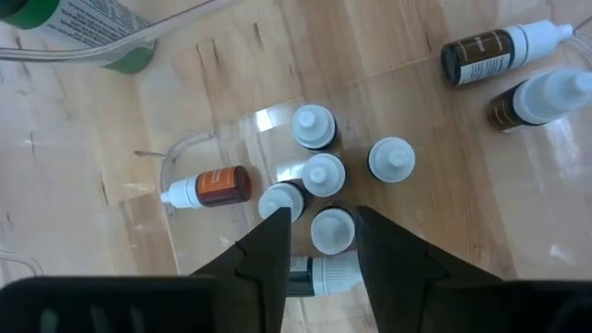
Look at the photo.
If the picture were rotated 270 degrees clockwise, would the white-capped bottle at pixel column 551, row 95 appear above or below the cap at pixel column 324, row 169?
Above.
Mirror the photo across its vertical centre line. From the cap at pixel column 324, row 169, which way is the white-capped bottle at pixel column 551, row 95 now, right or left?
Left.
